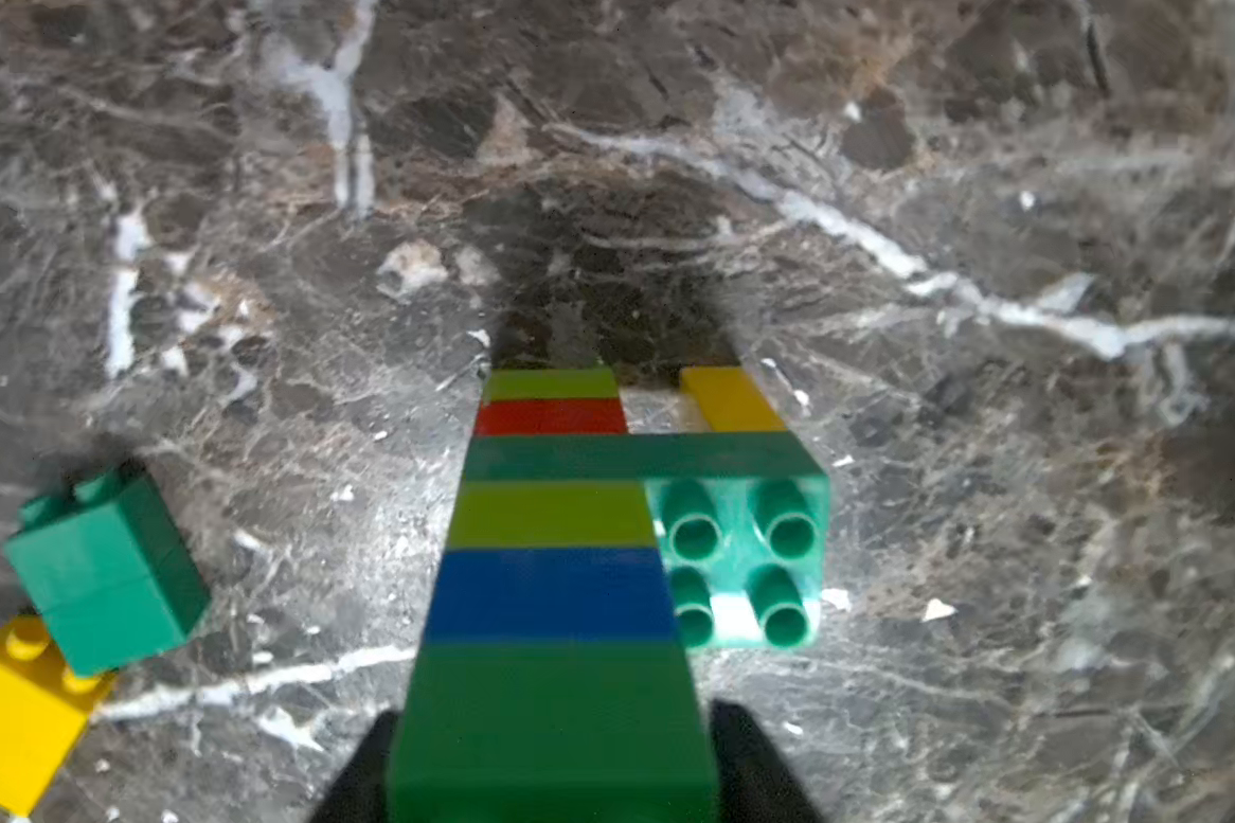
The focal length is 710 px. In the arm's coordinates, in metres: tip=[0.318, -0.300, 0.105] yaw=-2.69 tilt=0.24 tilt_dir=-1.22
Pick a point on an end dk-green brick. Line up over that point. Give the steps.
End dk-green brick: at (546, 772)
Where the gripper would land: (541, 456)
Offset right in the picture ≈ -0.001 m
Offset up in the picture ≈ 0.017 m (as if seen from straight overhead; perspective puts the point's pixel below the landing spot)
Picture right, in the arm's axes = (cos(yaw), sin(yaw)) = (cos(-2.69), sin(-2.69)) = (-0.900, -0.436)
Picture up, in the arm's axes = (-sin(yaw), cos(yaw)) = (0.436, -0.900)
Move = offset right · picture right + offset up · picture up = -0.001 · (-0.900, -0.436) + 0.017 · (0.436, -0.900) = (0.008, -0.015) m
Target = tip + move = (0.318, -0.300) + (0.008, -0.015) = (0.326, -0.315) m
Distance to move = √(0.008² + (-0.015)²) = 0.017 m
Already lined up (within 0.02 m)? 0.017 < 0.02, so yes
